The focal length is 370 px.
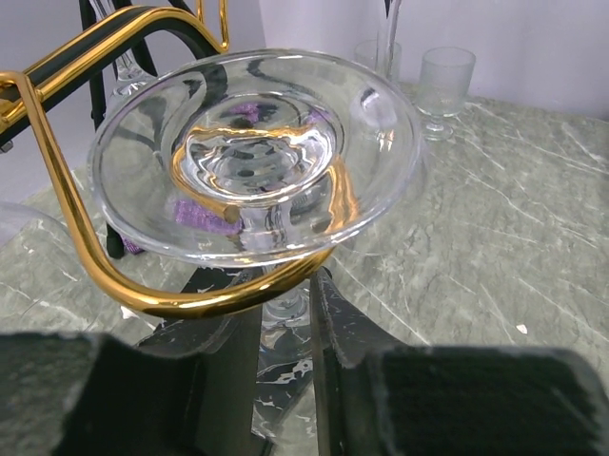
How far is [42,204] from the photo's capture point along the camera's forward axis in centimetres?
51.8

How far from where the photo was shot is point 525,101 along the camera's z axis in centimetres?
63.1

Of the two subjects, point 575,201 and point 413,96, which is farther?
point 413,96

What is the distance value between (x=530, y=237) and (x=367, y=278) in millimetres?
193

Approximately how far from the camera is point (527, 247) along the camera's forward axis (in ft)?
1.327

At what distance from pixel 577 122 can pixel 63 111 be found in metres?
0.774

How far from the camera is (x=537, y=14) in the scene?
556 millimetres

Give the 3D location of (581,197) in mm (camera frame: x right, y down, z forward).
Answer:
(341, -41, 451)

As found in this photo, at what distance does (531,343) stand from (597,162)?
1.033 feet

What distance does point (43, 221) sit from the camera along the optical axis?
492 millimetres

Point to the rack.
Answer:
(60, 199)

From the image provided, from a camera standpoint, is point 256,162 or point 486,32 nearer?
point 256,162

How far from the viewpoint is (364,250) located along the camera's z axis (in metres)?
0.418

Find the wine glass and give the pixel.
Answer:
(256, 151)

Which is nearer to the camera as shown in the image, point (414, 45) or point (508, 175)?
point (508, 175)

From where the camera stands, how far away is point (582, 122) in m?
0.562

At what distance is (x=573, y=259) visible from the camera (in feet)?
1.277

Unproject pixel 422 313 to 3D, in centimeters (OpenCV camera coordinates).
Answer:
(11.4, 8.1, 35.8)

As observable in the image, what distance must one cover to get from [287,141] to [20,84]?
3.64 inches
